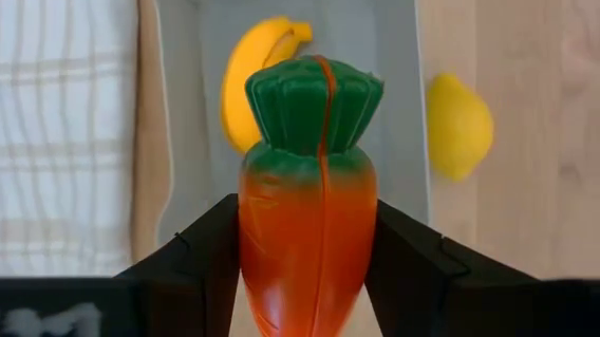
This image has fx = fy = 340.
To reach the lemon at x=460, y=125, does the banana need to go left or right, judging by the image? right
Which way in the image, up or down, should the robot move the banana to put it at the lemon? down
